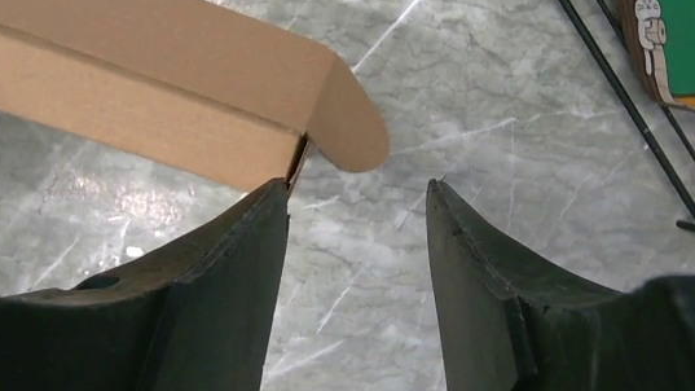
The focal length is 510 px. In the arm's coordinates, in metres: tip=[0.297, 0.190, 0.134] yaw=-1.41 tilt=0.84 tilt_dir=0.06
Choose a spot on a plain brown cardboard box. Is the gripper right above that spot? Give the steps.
Plain brown cardboard box: at (69, 42)
Spot straight below the gripper: (342, 154)
Gap right in the image ≈ -0.087 m
Gap up in the image ≈ 0.045 m
Image right, in the arm's axes = (cos(yaw), sin(yaw)) = (cos(-1.41), sin(-1.41)) = (0.160, -0.987)
Image up, in the arm's axes = (-sin(yaw), cos(yaw)) = (0.987, 0.160)
Move = gap right × image right + gap up × image up = -0.087 × (0.160, -0.987) + 0.045 × (0.987, 0.160) = (0.030, 0.093) m
Target = tip + move = (0.297, 0.190) + (0.030, 0.093) = (0.327, 0.283) m
Length of the move = √(0.030² + 0.093²) = 0.098 m
Lined up (within 0.02 m)? 0.098 ≥ 0.02, so no
